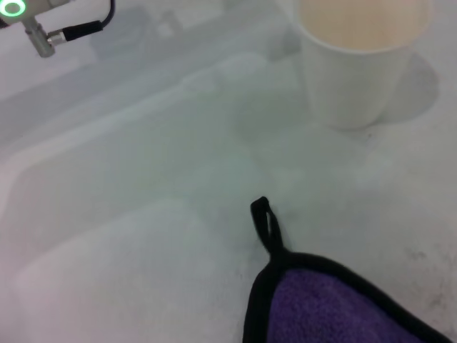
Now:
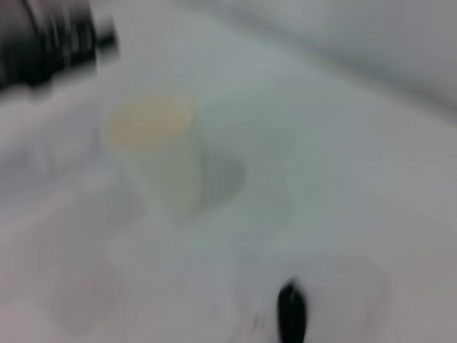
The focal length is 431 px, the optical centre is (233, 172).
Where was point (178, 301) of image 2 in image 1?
[348, 239]
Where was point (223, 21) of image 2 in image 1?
out of view
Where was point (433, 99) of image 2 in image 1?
out of view
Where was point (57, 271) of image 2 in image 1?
[198, 176]
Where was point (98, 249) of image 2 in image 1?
[243, 156]
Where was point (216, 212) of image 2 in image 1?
[387, 133]
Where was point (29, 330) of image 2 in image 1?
[176, 241]
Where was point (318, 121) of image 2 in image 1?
out of view
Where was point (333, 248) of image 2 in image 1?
out of view
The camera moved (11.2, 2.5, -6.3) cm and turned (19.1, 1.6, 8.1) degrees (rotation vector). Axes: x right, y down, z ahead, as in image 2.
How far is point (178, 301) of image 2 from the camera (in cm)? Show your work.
Match in image 1: (348, 239)
Lens distortion: small
Corrected for the turn = (348, 239) rotated by (-19.1, -1.6, -8.1) degrees = (367, 380)
Parallax in x = 367 - 178 = 189 px
Pixels from centre = 367 - 233 = 134 px
Depth = (focal length * move right - pixels from centre * move ahead) / parallax = (431 * 11.2 - 134 * (-6.3)) / 189 = (4827.2 - (-844.2)) / 189 = 5671.4 / 189 = 30.0 cm
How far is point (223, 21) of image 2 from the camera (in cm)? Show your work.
Match in image 1: out of view, so can't triangulate
Depth ~ 60.0 cm
